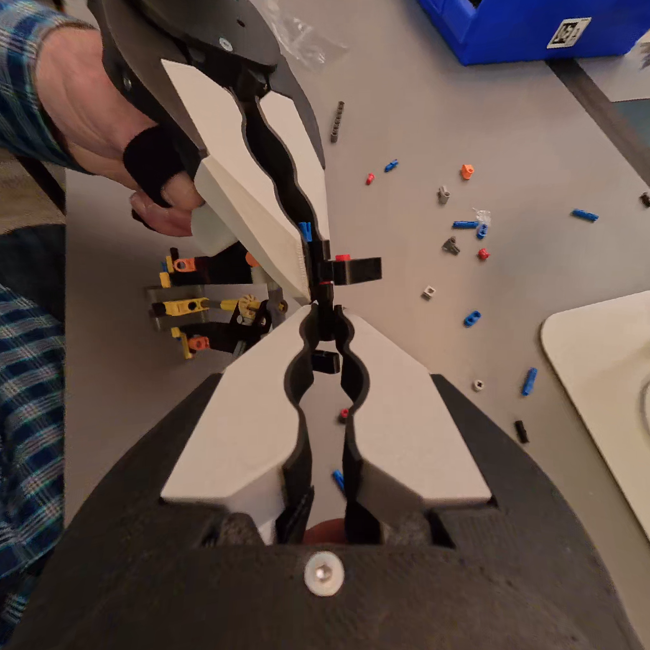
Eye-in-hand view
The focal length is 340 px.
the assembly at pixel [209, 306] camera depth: 20 cm.
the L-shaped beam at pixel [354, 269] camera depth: 13 cm.
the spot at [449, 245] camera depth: 30 cm.
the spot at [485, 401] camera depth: 25 cm.
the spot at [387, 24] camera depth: 46 cm.
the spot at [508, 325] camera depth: 28 cm.
